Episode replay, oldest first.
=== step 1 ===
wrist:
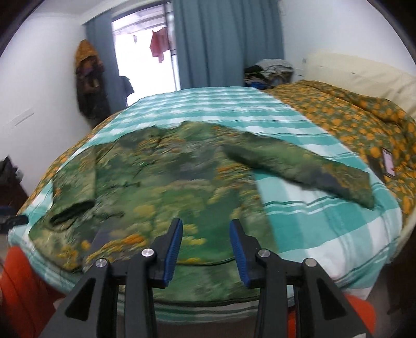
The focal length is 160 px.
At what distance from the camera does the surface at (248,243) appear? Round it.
around 9 centimetres

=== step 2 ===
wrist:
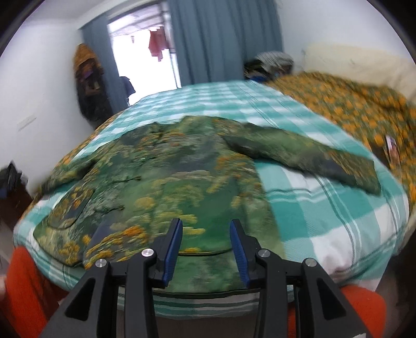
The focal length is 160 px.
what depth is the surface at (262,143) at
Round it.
around 36 centimetres

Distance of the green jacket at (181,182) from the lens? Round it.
around 30 centimetres

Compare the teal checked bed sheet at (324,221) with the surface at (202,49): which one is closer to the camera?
the teal checked bed sheet at (324,221)

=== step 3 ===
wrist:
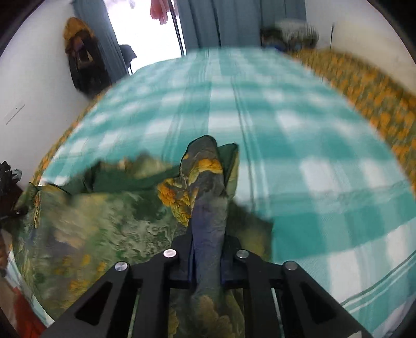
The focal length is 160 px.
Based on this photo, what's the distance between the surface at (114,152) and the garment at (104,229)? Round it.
around 24 centimetres

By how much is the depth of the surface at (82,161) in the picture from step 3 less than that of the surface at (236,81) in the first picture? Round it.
171 centimetres

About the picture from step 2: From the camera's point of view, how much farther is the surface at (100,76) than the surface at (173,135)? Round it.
around 120 centimetres

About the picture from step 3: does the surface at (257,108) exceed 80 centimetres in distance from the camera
no

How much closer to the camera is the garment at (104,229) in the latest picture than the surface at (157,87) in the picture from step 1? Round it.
261 centimetres

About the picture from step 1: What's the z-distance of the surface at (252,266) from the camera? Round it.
around 7 centimetres

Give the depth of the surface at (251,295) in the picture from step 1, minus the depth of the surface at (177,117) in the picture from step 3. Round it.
-30 centimetres

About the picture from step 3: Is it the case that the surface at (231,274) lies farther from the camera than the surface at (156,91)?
no

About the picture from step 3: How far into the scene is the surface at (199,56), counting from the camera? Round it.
around 102 centimetres

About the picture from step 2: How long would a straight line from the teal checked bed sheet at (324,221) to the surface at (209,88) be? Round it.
around 152 centimetres

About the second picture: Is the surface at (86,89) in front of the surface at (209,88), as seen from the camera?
no

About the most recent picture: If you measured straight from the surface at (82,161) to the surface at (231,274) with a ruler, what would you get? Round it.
around 54 centimetres

